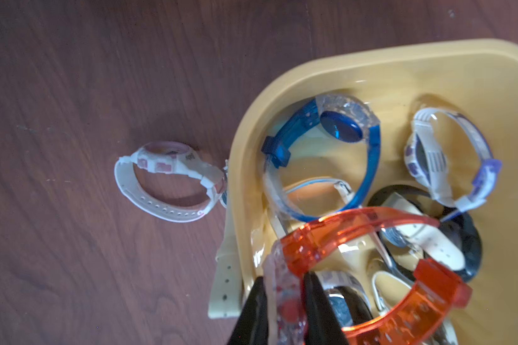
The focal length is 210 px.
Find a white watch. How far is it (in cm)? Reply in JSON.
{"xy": [171, 158], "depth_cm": 14.0}
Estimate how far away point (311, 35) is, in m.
0.153
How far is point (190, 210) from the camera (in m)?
0.168
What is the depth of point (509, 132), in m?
0.119
